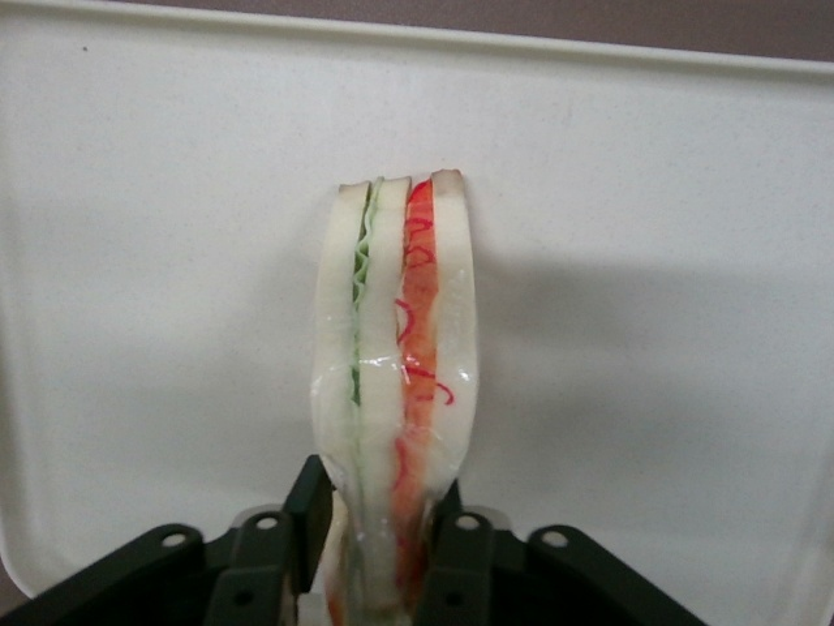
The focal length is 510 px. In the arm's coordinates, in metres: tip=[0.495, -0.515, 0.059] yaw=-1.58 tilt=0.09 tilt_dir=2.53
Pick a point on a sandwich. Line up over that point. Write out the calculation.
Sandwich: at (395, 378)
Spot straight below the gripper: (383, 481)
Error right in the image ≈ 0.007 m
Error up in the image ≈ 0.040 m
Image right, in the arm's axes = (cos(yaw), sin(yaw)) = (cos(-1.58), sin(-1.58)) = (-0.009, -1.000)
Image up, in the arm's axes = (-sin(yaw), cos(yaw)) = (1.000, -0.009)
Move = error right × image right + error up × image up = 0.007 × (-0.009, -1.000) + 0.040 × (1.000, -0.009) = (0.040, -0.007) m
Target = tip + move = (0.495, -0.515) + (0.040, -0.007) = (0.535, -0.522) m
Length of the move = √(0.040² + (-0.007)²) = 0.041 m
Lined up before the move (within 0.02 m)? 0.041 ≥ 0.02, so no
